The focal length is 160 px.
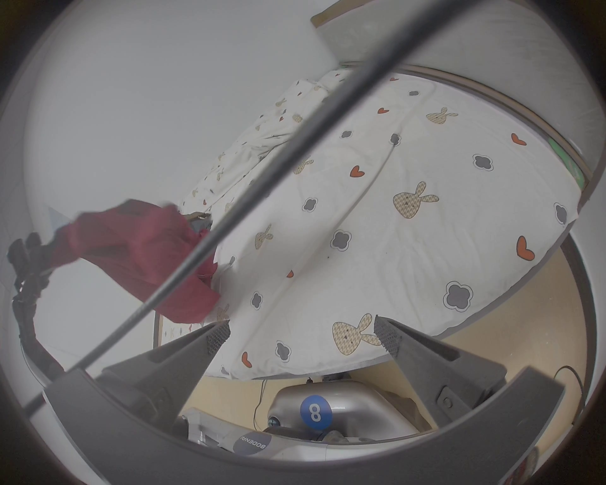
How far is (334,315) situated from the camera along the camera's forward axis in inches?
11.13

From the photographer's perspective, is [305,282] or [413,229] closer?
[413,229]

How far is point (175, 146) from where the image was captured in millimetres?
955

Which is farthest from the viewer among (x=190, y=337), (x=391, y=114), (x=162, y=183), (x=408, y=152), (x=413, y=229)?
(x=162, y=183)

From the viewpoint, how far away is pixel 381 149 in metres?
0.35

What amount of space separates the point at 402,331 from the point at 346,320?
222 mm

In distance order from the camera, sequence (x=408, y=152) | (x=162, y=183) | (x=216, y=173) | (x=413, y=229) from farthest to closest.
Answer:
(x=162, y=183)
(x=216, y=173)
(x=408, y=152)
(x=413, y=229)

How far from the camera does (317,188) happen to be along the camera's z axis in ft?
1.43

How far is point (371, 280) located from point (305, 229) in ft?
0.66

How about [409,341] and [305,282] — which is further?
[305,282]

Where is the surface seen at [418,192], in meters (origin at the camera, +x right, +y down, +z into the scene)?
(0.223, -0.095, 0.268)

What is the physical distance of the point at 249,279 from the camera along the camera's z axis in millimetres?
459

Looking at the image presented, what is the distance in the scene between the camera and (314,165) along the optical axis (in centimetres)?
48.2

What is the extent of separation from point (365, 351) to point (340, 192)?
33.7 centimetres

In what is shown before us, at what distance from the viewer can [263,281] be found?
0.42 meters

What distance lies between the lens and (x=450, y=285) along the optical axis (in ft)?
0.62

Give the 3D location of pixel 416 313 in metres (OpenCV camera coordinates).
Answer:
(0.175, 0.109, 0.206)

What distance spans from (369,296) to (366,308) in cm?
2.1

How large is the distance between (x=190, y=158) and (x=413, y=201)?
150.1 centimetres

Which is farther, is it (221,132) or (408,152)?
(221,132)

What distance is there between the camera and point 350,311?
269mm

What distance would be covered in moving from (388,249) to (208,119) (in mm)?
1377

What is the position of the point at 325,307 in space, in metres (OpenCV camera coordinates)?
(0.044, 0.124, 0.299)
